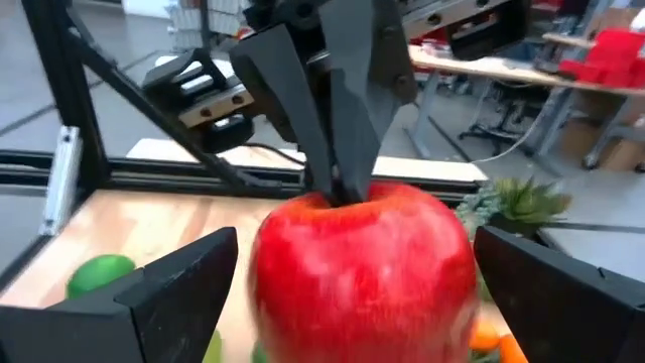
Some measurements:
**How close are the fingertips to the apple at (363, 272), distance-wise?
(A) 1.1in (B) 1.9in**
A

